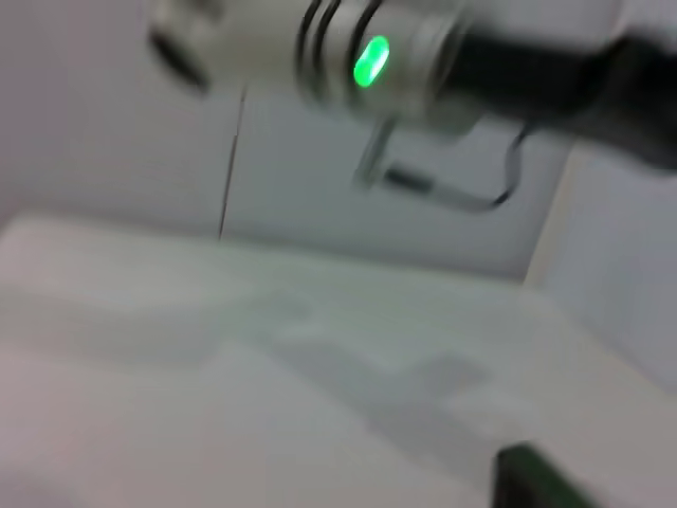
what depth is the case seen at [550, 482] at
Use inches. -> 10.1 in
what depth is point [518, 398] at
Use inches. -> 19.4 in
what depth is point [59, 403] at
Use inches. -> 14.6 in
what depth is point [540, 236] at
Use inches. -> 29.6 in
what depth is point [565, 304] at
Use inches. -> 27.6 in
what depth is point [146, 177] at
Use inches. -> 25.2 in
